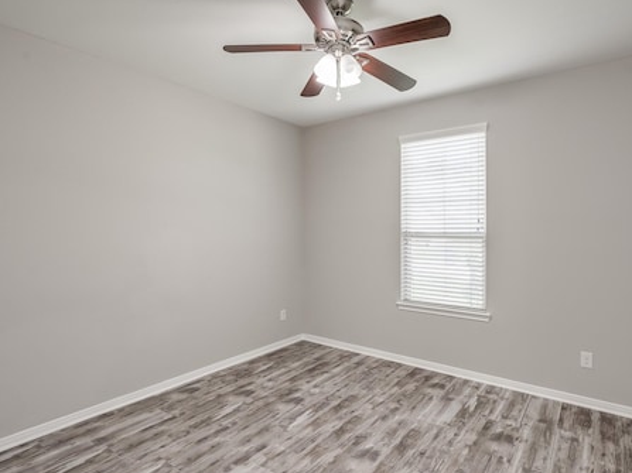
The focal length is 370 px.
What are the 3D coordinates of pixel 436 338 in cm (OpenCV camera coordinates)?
(120, 100, 361)

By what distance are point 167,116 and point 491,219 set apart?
3.01m

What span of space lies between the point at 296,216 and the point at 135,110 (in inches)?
82.0

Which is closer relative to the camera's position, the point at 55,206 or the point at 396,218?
the point at 55,206

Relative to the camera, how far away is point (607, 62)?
261 centimetres

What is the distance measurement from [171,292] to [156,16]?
7.12ft

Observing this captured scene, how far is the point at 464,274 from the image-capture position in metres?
3.43

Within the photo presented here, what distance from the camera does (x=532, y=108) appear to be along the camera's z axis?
2981 millimetres

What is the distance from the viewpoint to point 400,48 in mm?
2554

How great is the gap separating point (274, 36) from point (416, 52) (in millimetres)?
1007

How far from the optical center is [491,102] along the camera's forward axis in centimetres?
320

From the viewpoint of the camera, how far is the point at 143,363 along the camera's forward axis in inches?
129

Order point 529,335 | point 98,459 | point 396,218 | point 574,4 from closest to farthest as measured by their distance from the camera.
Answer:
point 574,4
point 98,459
point 529,335
point 396,218

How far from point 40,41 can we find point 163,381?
273cm

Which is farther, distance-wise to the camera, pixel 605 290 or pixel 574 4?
pixel 605 290

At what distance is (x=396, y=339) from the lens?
3.91 m

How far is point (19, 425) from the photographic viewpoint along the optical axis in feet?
8.69

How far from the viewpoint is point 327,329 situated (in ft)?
14.9

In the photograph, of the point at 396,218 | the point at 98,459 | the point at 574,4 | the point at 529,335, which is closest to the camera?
the point at 574,4

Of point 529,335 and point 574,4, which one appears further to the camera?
point 529,335

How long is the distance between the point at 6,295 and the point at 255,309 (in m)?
2.11

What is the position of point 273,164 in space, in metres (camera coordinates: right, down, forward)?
(-0.46, -0.84, 4.37)

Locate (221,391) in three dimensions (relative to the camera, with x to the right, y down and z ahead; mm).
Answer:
(-781, 1320, 3312)
